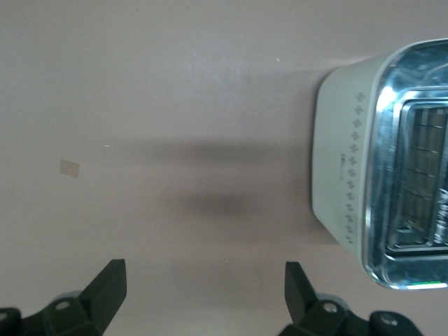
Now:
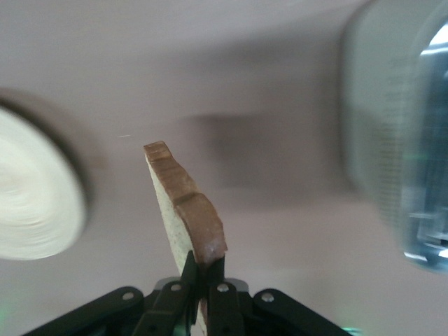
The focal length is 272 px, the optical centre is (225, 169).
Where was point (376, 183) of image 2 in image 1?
[342, 207]
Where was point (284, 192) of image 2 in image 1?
[254, 225]
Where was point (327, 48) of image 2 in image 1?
[304, 100]
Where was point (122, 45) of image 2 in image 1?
[130, 64]
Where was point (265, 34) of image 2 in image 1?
[255, 79]
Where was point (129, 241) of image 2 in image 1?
[80, 265]
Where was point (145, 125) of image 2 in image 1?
[133, 139]
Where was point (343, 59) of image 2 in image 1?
[315, 110]
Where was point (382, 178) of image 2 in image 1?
[348, 199]
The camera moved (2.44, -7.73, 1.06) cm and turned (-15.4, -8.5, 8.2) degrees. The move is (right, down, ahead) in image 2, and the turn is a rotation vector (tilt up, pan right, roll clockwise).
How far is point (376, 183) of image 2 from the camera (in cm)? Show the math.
In image 1: (342, 207)
Lens distortion: small
Without the rotation = (342, 207) rotated by (15.4, 8.5, -8.2) degrees = (394, 112)
Parallax in y = 112 − 183 = -71 px
Pixels from centre = 112 − 169 = -57 px
Depth = (focal length × move down − pixels from centre × move ahead) ÷ parallax = (272 × (-7.73) − (-57) × 1.06) ÷ (-71) = (-2102.56 − (-60.42)) ÷ (-71) = -2042.14 ÷ (-71) = 28.8 cm
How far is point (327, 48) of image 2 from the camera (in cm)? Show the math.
In image 1: (304, 100)
Lens distortion: small
Without the rotation = (304, 100) rotated by (15.4, 8.5, -8.2) degrees = (345, -9)
Parallax in y = -9 − 48 = -57 px
Pixels from centre = -9 − 169 = -178 px
Depth = (focal length × move down − pixels from centre × move ahead) ÷ parallax = (272 × (-7.73) − (-178) × 1.06) ÷ (-57) = (-2102.56 − (-188.68)) ÷ (-57) = -1913.88 ÷ (-57) = 33.6 cm
